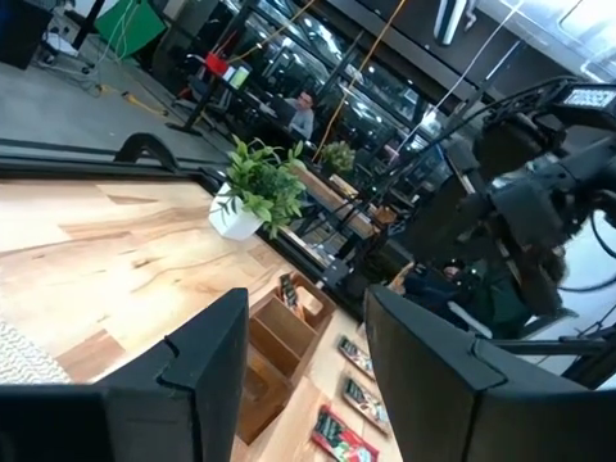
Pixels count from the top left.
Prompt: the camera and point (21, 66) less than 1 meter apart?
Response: nope

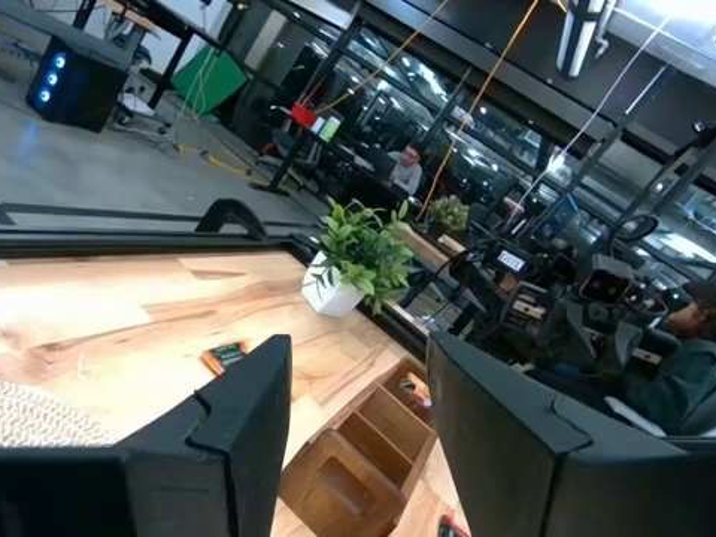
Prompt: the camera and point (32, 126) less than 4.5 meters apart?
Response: yep

